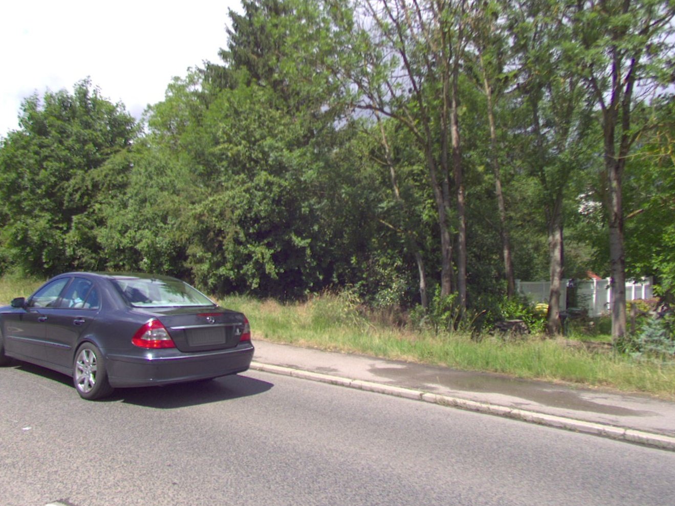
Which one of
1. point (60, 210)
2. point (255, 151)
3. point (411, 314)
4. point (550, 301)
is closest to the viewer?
point (411, 314)

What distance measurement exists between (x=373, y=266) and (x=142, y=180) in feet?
38.9

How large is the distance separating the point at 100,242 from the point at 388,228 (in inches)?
500

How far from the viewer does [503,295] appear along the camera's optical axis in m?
19.2

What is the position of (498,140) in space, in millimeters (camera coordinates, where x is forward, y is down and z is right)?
(21438, -4419, 6405)

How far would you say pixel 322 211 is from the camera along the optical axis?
52.8 feet

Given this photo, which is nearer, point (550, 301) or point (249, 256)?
point (249, 256)

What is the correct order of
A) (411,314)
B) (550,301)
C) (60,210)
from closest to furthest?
1. (411,314)
2. (550,301)
3. (60,210)

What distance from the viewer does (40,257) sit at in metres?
24.9

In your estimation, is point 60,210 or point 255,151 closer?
point 255,151

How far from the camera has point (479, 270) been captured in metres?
18.9

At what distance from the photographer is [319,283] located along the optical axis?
1754 centimetres

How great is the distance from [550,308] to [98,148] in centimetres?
2106

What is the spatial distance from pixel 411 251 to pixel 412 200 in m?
1.44

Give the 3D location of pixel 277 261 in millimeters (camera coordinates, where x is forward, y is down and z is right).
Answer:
(16612, 274, -1980)

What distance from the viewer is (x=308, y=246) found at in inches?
639

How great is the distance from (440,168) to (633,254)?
1167 centimetres

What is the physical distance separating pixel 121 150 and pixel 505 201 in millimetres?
20223

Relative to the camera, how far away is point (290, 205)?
15576mm

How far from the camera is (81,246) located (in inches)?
885

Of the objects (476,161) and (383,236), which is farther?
(476,161)

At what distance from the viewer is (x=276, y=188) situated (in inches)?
617

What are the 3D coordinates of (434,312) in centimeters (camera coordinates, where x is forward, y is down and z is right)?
(1446, 159, 263)
